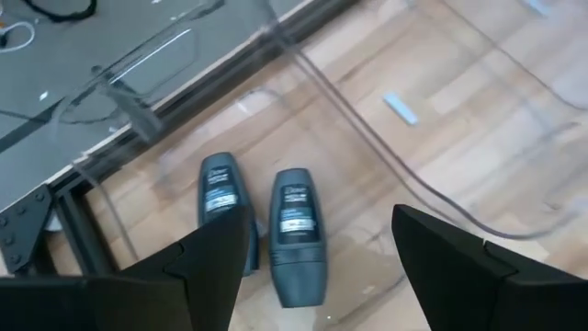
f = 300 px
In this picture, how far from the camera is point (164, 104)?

approx. 290 mm

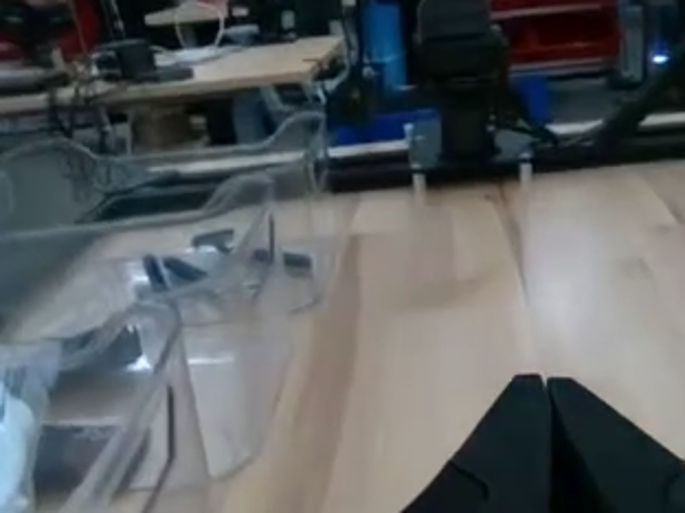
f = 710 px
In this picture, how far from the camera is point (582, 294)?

approx. 462 mm

